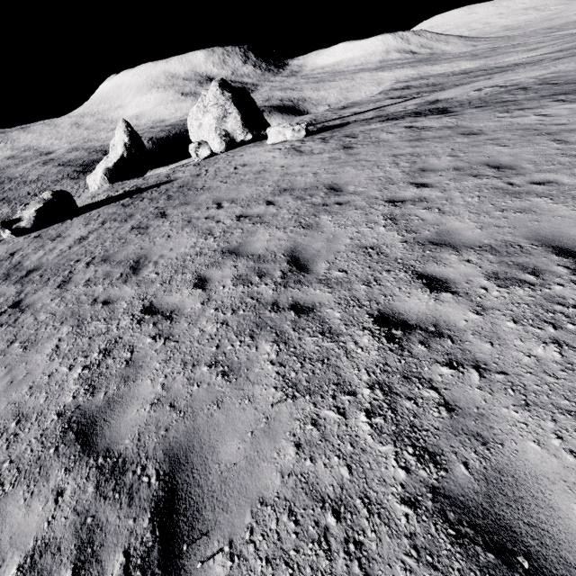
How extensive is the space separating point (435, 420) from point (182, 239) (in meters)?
7.13

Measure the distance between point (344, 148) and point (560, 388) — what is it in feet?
40.7

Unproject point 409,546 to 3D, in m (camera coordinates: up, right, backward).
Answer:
(-1.84, 0.87, -2.05)

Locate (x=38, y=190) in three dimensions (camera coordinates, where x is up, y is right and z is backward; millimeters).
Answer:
(25981, -66448, -76625)

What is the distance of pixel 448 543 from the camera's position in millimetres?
2021

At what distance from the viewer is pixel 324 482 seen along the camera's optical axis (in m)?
2.47

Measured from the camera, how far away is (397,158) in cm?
950

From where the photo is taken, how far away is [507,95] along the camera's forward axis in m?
14.2

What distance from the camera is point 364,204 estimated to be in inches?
277

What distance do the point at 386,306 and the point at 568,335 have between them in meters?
1.90

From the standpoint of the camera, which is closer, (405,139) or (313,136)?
(405,139)

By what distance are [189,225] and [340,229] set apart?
484 centimetres

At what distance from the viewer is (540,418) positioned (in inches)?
99.1

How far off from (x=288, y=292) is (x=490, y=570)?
145 inches

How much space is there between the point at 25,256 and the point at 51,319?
6420 millimetres

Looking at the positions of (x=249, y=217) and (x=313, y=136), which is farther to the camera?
(x=313, y=136)

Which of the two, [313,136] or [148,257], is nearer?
[148,257]

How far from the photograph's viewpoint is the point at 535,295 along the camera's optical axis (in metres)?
3.62

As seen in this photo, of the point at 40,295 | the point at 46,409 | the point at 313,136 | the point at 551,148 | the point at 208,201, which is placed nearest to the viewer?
the point at 46,409

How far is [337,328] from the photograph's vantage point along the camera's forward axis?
12.8ft

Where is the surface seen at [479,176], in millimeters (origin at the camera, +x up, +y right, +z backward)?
(2659, 4576, -6891)

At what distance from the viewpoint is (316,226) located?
6.63 meters

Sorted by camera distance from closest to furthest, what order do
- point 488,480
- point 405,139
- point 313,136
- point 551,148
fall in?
point 488,480 < point 551,148 < point 405,139 < point 313,136
